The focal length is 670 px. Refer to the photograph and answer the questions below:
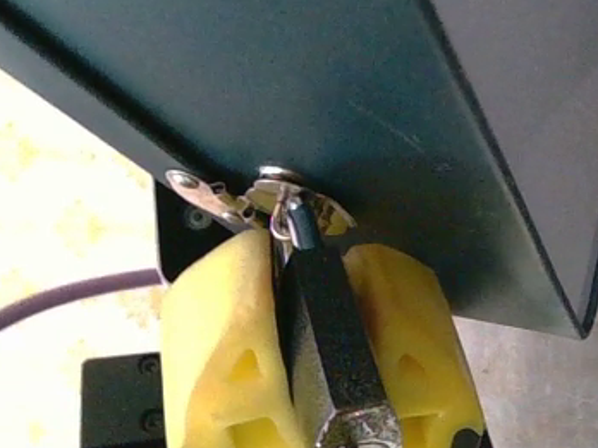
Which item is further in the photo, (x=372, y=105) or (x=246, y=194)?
(x=246, y=194)

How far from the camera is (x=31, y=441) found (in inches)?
28.44

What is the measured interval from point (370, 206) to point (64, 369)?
26.07 inches

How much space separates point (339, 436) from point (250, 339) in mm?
22

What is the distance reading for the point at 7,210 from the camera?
692 millimetres

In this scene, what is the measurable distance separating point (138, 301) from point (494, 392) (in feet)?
1.371

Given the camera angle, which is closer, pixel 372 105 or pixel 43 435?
pixel 372 105

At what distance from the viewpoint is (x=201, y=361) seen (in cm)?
11.1

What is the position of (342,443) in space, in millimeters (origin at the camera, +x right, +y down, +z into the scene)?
(7, 33, 99)

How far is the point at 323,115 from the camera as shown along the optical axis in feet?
0.319

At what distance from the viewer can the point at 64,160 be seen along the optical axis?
685 millimetres

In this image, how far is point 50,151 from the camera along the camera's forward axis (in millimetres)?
684

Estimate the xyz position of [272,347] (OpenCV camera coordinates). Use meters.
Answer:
(-0.004, 0.020, 0.109)

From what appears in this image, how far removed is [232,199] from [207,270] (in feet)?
0.047

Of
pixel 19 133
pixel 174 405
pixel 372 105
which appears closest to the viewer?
pixel 372 105

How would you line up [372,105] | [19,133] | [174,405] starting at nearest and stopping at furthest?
1. [372,105]
2. [174,405]
3. [19,133]

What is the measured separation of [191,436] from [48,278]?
634mm

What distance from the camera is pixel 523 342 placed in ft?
1.084

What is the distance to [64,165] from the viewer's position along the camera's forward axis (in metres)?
0.685

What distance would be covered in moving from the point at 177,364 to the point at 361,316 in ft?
0.114

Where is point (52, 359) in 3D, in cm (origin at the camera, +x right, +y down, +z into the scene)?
(-24.6, 13.7, 71.1)

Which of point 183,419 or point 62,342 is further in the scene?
point 62,342

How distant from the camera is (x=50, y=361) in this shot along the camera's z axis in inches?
27.99
